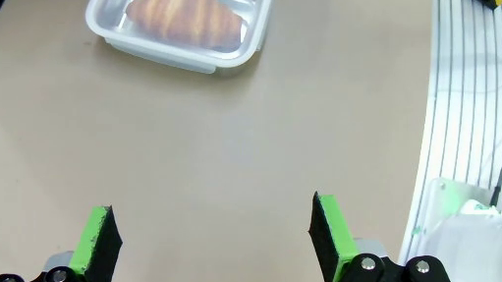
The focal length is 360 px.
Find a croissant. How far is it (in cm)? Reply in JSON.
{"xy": [185, 16], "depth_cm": 39.1}
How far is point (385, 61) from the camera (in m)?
0.407
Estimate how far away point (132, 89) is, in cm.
40.9
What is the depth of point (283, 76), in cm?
40.6
